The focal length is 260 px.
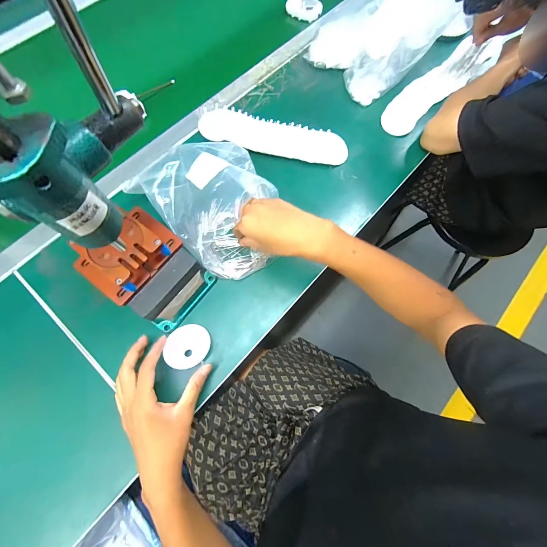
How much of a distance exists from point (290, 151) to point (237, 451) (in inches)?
20.52

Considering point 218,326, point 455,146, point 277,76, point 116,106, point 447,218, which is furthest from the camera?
point 447,218

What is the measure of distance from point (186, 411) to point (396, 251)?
3.997 feet

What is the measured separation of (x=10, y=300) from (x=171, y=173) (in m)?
0.31

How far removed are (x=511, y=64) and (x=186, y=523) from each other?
881 millimetres

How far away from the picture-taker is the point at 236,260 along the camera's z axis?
416 mm

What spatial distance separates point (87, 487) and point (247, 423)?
0.825 ft

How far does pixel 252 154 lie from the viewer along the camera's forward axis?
18.77 inches

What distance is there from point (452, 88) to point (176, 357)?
703 mm

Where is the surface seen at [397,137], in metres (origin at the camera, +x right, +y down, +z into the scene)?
(0.238, -0.262, 0.510)

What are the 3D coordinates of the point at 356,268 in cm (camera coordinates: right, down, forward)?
(10.6, -0.6, 34.0)

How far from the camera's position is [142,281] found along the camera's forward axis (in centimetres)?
33.4

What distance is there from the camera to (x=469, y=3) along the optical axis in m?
0.38

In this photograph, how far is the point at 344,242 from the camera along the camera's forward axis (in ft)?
1.08

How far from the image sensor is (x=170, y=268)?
0.35 m

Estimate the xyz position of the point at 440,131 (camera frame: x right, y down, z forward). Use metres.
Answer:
(0.287, -0.244, 0.455)

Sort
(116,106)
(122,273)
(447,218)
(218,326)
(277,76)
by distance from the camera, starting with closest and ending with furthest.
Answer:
1. (116,106)
2. (122,273)
3. (218,326)
4. (277,76)
5. (447,218)

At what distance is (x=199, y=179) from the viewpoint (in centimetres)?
36.4

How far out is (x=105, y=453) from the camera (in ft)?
1.42

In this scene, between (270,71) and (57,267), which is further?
(270,71)

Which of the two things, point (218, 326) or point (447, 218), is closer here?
point (218, 326)

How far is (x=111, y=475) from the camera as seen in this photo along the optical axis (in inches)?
16.73

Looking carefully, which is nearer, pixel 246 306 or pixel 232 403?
pixel 246 306
